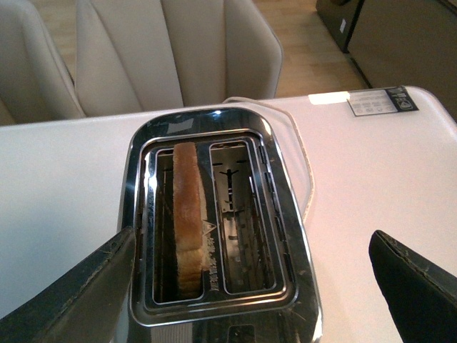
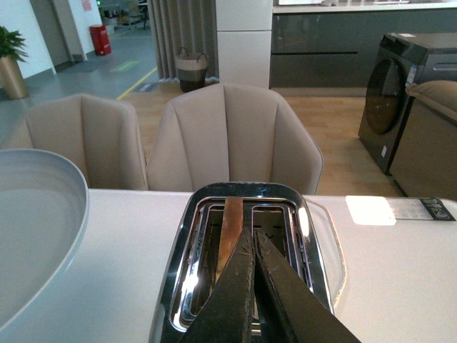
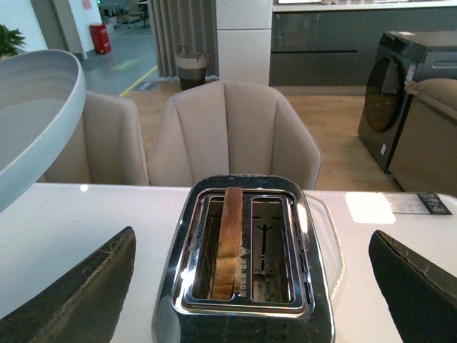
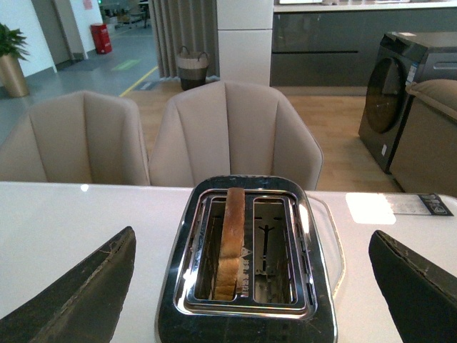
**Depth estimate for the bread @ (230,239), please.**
10.0 inches

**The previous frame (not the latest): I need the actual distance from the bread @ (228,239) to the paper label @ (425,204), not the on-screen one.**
23.1 inches

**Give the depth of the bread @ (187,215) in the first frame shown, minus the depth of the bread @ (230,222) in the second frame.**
-2.9 inches

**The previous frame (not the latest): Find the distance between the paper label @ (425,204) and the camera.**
25.0 inches

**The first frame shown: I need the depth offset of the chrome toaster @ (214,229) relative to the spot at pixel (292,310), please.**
1.4 inches

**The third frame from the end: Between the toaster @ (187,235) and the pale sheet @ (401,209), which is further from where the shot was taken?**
the pale sheet

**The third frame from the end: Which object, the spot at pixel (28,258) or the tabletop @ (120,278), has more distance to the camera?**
the tabletop @ (120,278)

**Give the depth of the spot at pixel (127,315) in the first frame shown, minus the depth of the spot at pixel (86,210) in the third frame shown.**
-17.9 inches

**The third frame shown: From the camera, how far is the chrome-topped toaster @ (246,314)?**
9.0 inches

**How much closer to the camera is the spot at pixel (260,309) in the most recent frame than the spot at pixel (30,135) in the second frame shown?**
23.3 inches

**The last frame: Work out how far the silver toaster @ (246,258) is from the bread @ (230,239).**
1.4 inches

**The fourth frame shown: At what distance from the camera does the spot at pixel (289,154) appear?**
33.8 inches

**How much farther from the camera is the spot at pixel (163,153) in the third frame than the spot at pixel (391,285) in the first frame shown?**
27.4 inches

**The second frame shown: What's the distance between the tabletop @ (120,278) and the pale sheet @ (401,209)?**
23.3 inches

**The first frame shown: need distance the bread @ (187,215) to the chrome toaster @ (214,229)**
1.6 inches

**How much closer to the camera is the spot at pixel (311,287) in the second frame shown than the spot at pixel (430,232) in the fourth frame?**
12.3 inches

